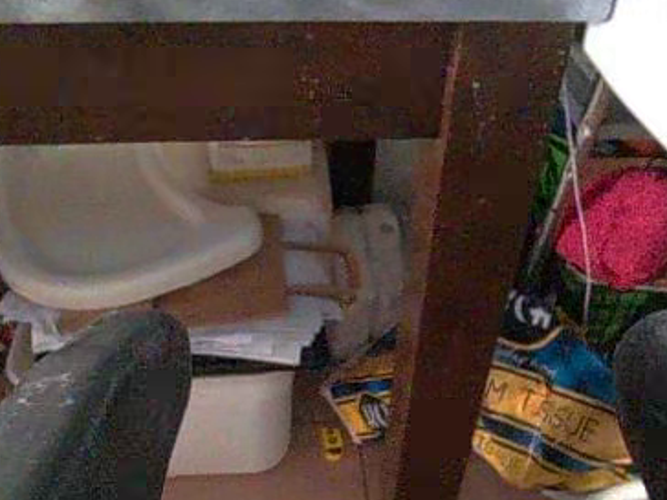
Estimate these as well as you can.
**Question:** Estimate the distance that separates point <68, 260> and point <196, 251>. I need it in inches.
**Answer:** 5.5

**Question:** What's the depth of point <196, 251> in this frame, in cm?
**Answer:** 85.3

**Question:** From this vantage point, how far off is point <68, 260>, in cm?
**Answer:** 83.4

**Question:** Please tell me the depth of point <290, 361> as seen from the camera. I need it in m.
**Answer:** 0.812

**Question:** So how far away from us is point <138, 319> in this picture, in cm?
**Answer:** 8.9

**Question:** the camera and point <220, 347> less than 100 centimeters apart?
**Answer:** Yes

